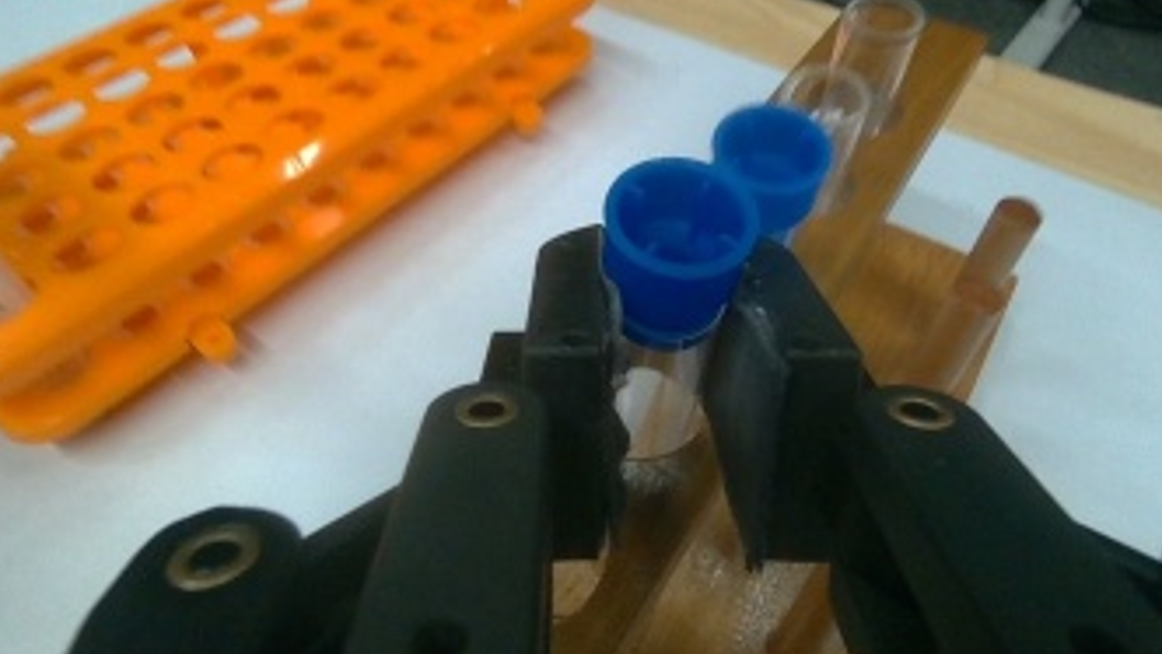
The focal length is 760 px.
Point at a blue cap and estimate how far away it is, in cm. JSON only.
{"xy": [680, 208], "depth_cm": 7.5}
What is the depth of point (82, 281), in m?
0.191
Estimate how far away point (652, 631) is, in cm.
16.1
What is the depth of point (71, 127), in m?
0.236
